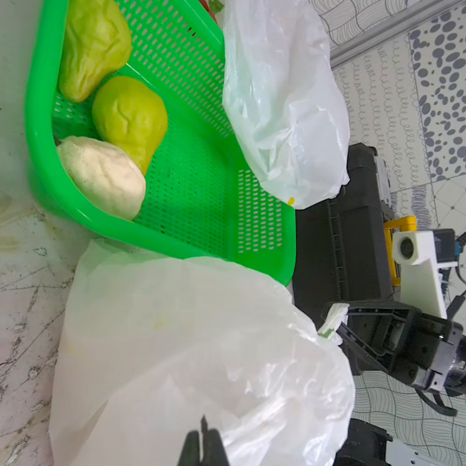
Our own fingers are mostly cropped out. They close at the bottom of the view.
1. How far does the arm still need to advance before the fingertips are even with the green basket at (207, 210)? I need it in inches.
15.3 in
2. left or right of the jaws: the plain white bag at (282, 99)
right
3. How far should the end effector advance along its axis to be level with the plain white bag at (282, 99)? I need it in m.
0.414 m
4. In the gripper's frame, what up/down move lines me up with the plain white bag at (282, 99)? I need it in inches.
3.6 in up
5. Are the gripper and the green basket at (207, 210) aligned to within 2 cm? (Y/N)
N
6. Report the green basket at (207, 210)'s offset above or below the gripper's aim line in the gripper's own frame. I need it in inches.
1.8 in down
